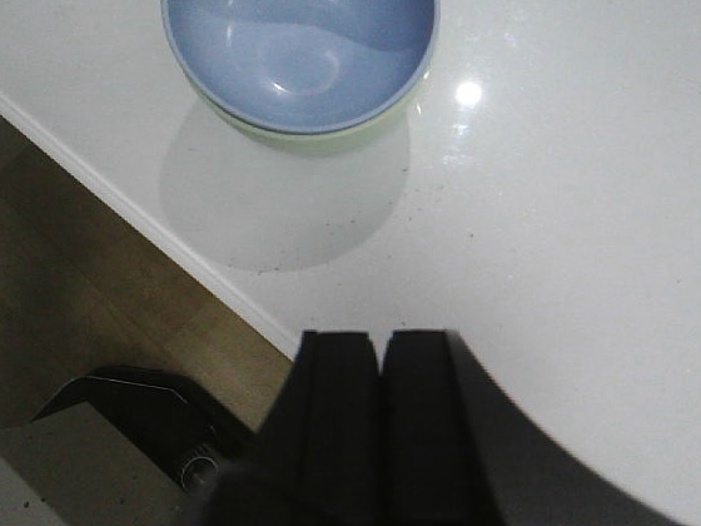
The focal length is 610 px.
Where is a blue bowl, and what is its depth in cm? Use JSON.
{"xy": [302, 25], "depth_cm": 35.9}
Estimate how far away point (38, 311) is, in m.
1.119
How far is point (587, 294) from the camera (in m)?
0.326
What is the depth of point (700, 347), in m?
0.317
